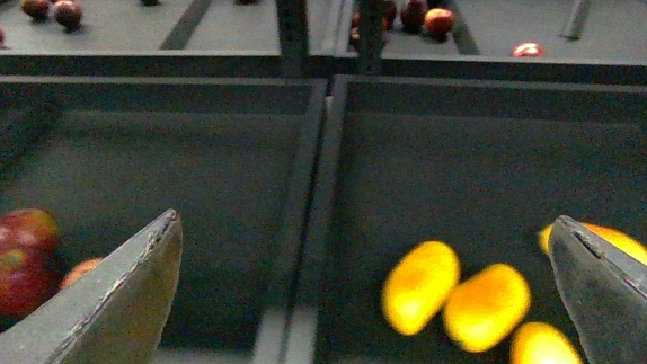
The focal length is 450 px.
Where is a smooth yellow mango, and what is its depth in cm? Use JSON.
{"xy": [416, 287], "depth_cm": 47.6}
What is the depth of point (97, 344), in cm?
6.9
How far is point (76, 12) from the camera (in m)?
1.164
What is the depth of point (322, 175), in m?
0.624
